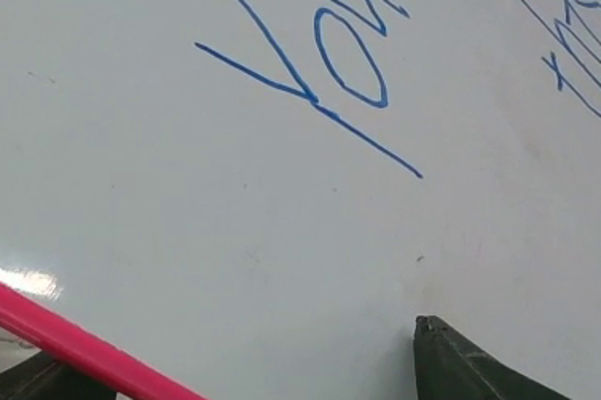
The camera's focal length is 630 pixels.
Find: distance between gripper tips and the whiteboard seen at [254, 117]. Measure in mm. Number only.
52
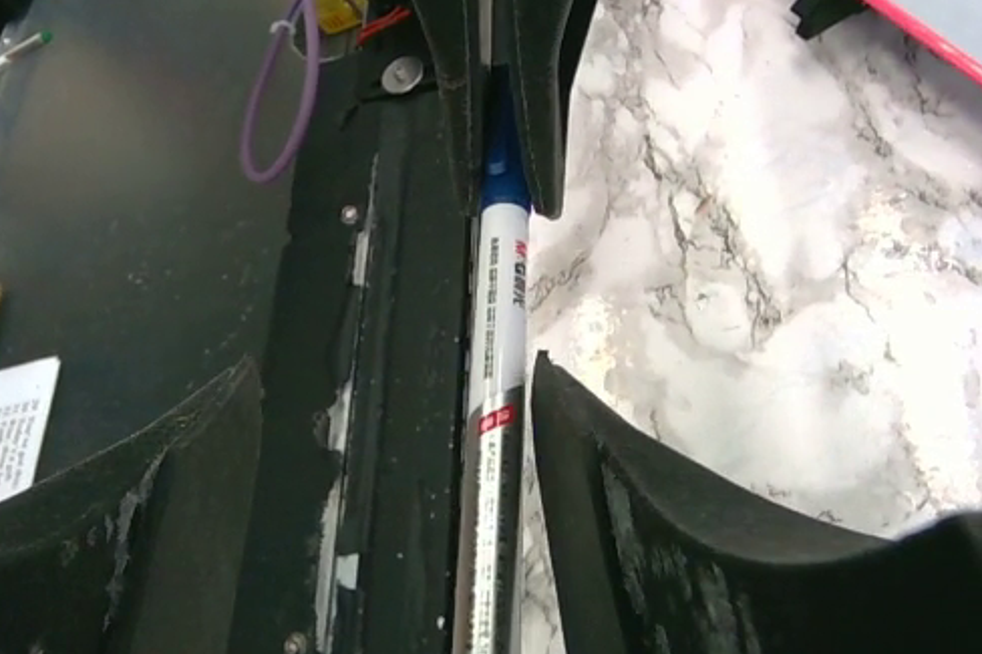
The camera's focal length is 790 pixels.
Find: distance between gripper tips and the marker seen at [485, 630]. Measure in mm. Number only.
46
